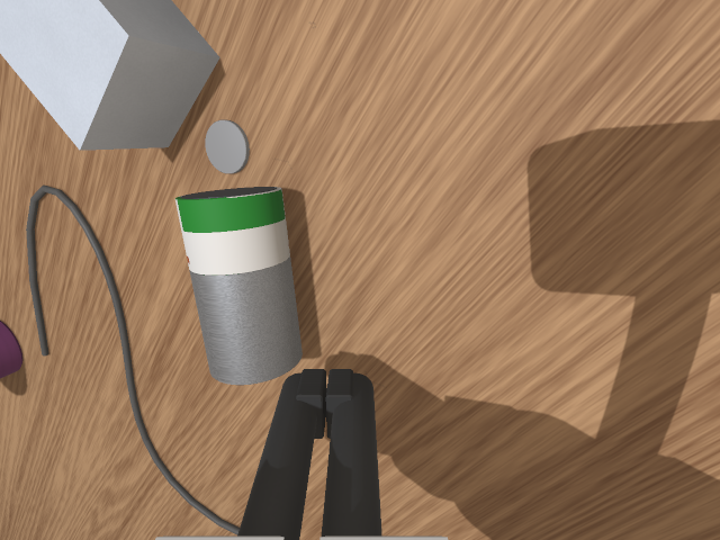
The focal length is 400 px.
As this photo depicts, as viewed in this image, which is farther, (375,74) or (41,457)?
(41,457)

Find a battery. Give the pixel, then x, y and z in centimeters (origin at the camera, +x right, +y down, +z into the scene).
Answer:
(242, 281), at (-3.6, 0.4, 12.1)

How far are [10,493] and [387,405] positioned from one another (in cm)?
37.6

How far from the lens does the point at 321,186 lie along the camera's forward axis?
134 millimetres

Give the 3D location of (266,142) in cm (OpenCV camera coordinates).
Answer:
(-3.2, -4.4, 13.8)

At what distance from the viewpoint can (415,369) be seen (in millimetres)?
140

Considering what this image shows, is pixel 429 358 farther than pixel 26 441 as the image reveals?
No

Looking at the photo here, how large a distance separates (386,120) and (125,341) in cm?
16.9

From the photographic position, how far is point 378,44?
4.47 inches

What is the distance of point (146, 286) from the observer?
0.608 feet

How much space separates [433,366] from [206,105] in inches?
4.79

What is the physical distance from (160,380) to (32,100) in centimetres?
14.1

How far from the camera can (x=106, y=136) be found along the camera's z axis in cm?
12.9

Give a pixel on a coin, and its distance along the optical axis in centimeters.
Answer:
(227, 146), 14.2 centimeters

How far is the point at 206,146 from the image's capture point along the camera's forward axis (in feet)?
0.478

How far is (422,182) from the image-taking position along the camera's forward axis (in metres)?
0.120

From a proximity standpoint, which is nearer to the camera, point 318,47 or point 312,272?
point 318,47

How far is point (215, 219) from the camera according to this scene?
4.54 inches

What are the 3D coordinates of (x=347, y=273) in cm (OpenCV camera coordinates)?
(-0.5, 0.1, 14.0)
